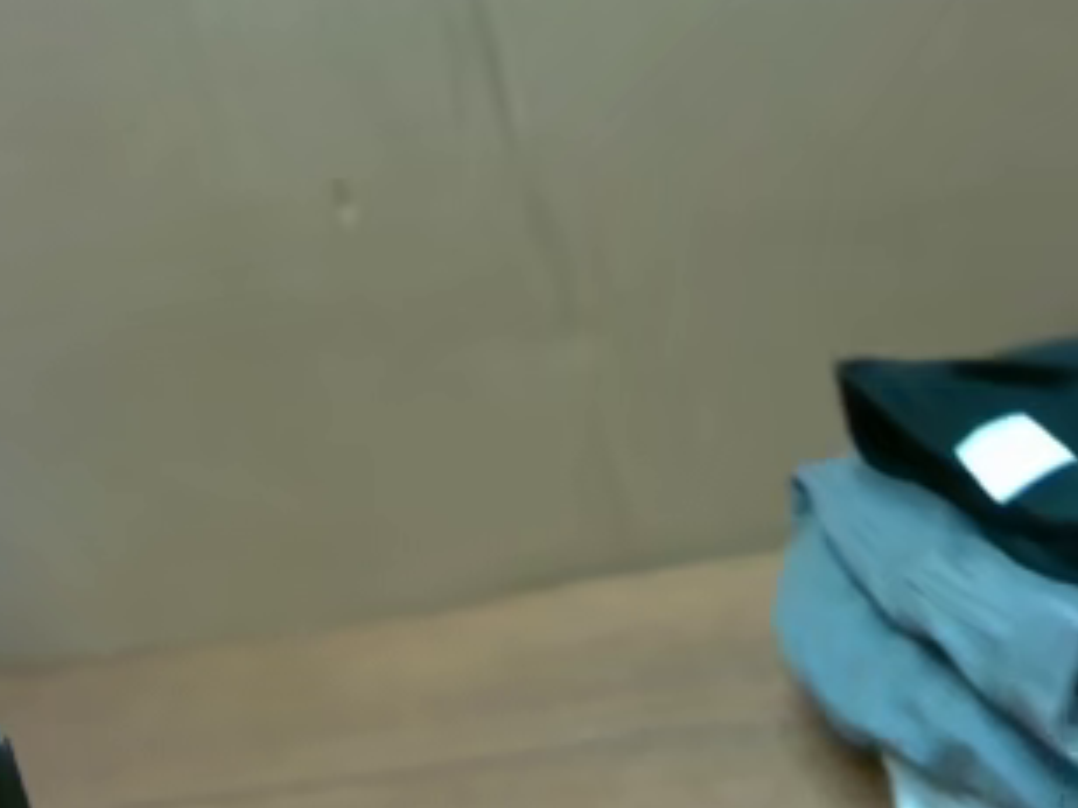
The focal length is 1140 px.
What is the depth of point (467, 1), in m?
0.576
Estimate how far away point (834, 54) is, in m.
0.565
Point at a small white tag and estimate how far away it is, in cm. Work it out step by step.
Pixel: (1006, 449)
Opposite edges: (973, 476), (1048, 432)
Apparent span = sqrt((1048 - 973)^2 + (476 - 432)^2) = 87 px
Real span: about 3.4 cm
Depth = focal length * real span / apparent span = 1140 * 3.4 / 87 = 44.6 cm
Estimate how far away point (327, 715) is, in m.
0.605
